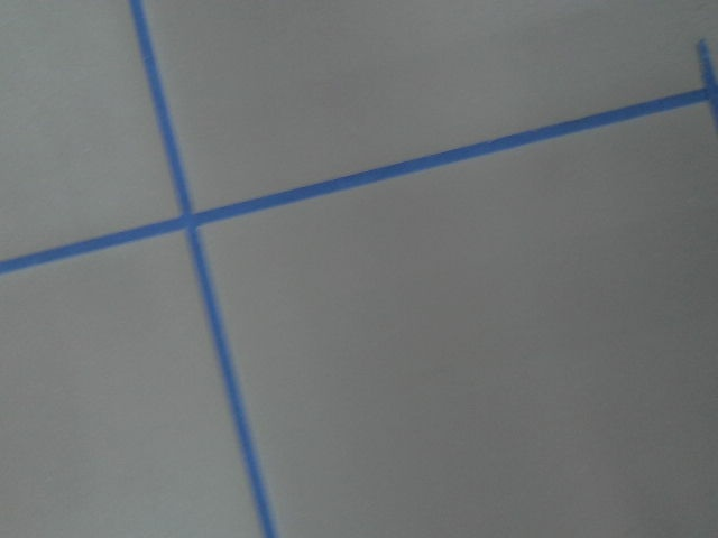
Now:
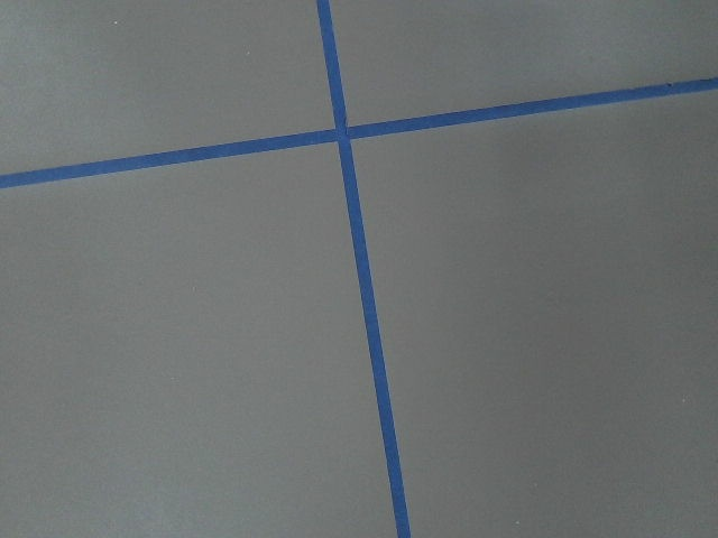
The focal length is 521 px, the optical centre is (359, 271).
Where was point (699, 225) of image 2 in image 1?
[662, 211]
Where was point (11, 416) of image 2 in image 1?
out of view
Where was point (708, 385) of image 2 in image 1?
[685, 384]
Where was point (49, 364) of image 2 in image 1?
out of view
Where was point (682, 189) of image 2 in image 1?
[640, 174]
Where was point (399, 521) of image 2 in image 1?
out of view
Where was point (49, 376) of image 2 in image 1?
out of view
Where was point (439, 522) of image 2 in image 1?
out of view
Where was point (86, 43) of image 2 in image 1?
out of view
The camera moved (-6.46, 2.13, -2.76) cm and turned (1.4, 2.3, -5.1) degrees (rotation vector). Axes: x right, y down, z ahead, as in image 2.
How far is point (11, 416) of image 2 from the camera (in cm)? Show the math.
Same point in image 1: out of view, so can't triangulate
Depth by eye ~ 39.2 cm
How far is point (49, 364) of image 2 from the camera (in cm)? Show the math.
Same point in image 1: out of view, so can't triangulate
Depth by eye ~ 39.4 cm
